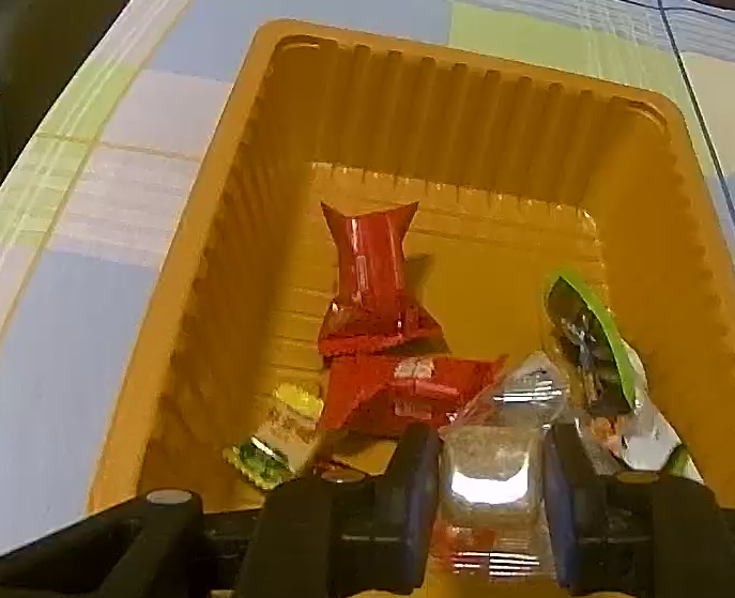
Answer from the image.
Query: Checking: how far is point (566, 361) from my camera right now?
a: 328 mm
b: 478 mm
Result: a
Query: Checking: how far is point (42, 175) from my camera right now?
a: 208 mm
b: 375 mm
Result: b
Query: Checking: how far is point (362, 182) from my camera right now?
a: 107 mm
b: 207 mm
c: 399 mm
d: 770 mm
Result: c
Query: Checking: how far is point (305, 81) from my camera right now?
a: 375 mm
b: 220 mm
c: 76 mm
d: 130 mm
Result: a
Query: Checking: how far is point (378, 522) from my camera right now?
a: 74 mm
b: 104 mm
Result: b
